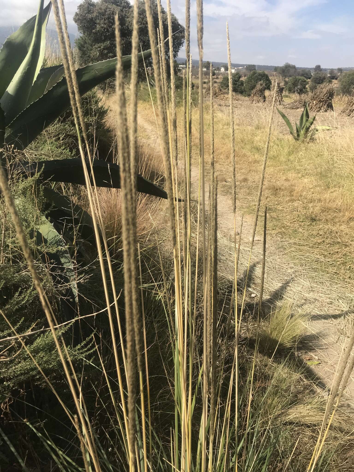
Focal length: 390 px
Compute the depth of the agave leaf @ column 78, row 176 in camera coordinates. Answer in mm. The camera is 2702 millimetres from the agave leaf @ column 78, row 176.
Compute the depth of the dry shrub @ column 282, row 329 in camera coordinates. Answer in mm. The camera is 3079 millimetres from the dry shrub @ column 282, row 329.
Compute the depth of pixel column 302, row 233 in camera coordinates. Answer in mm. The camera is 4424 millimetres from pixel column 302, row 233.
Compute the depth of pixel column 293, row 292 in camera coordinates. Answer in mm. The camera is 3620 millimetres from pixel column 293, row 292.
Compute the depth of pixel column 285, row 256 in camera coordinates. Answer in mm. The camera is 4071 millimetres from pixel column 285, row 256.
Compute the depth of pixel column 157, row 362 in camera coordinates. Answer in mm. The camera is 2674 millimetres from pixel column 157, row 362.
